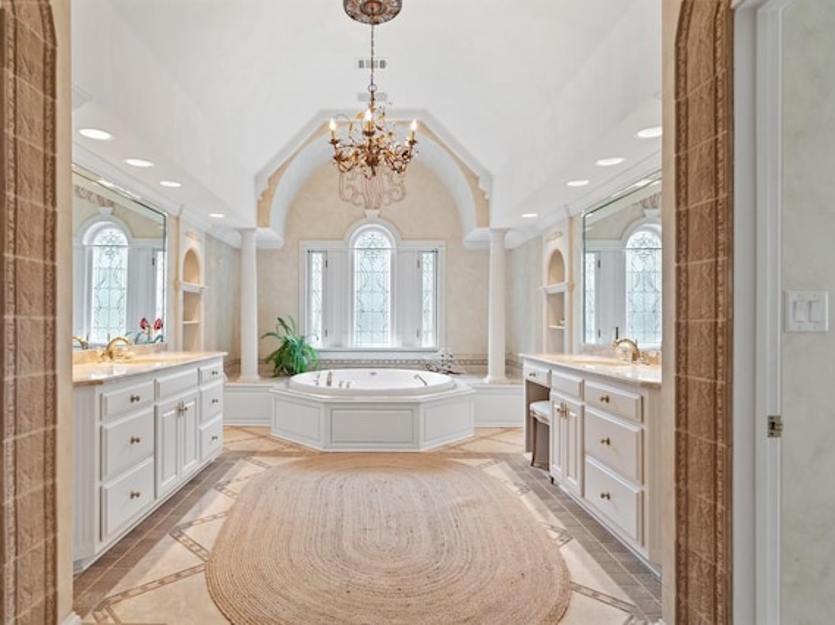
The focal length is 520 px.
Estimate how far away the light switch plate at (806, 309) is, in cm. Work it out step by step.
Opposite edges: (784, 311), (828, 311)
Physical span ≈ 12.9 cm
Span in the image = 828 - 784 = 44 px
Distance = focal length · physical span / span in the image = 520 · 12.9 / 44 = 152.5 cm
